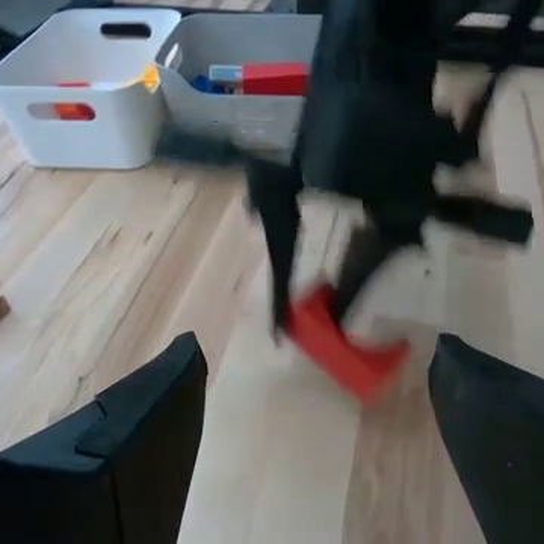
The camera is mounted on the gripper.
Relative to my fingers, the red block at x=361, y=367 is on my right.
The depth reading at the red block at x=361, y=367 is 10 in.
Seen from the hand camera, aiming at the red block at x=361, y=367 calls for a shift down.
